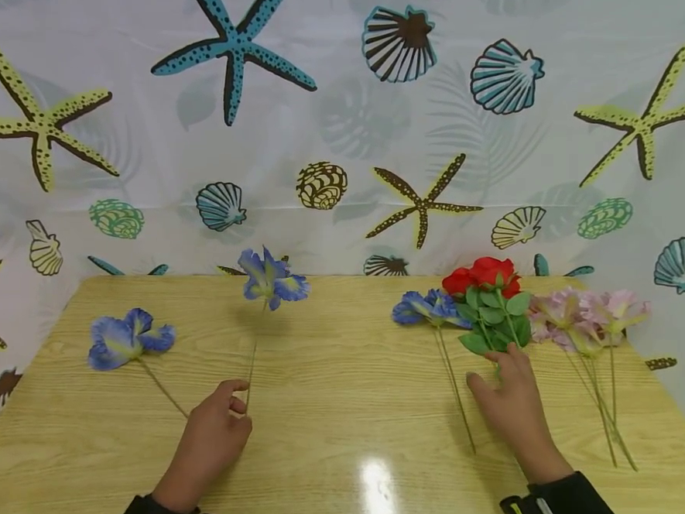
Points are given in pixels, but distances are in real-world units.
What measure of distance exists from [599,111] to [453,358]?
45.7 cm

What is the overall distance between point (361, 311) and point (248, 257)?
0.825 ft

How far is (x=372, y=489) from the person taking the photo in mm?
481

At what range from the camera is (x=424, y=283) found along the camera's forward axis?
0.790 m

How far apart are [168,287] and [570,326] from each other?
2.346 ft

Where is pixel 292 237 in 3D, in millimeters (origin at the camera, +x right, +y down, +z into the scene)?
(-92, -39, 707)

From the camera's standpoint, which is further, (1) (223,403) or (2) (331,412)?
(2) (331,412)

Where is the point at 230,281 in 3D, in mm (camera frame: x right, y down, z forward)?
(-219, 53, 751)

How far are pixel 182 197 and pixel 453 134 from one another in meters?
0.438

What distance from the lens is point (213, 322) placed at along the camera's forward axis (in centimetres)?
66.6

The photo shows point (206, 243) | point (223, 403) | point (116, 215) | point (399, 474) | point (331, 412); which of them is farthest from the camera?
point (206, 243)

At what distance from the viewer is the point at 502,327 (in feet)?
2.164

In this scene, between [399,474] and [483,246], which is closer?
[399,474]

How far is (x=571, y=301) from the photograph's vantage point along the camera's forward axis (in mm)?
656

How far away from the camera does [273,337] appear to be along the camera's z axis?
0.653 metres

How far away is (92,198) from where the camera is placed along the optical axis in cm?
60.9

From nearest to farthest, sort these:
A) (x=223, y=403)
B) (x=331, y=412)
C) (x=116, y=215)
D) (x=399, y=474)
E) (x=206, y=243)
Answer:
1. (x=223, y=403)
2. (x=399, y=474)
3. (x=331, y=412)
4. (x=116, y=215)
5. (x=206, y=243)

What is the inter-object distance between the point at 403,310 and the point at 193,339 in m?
0.366

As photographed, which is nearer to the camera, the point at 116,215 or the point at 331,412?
the point at 331,412

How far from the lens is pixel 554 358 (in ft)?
2.141

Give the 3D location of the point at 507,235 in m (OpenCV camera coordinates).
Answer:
(0.303, -0.044, 0.728)

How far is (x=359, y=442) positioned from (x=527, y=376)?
0.238 metres

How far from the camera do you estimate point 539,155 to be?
1.988ft
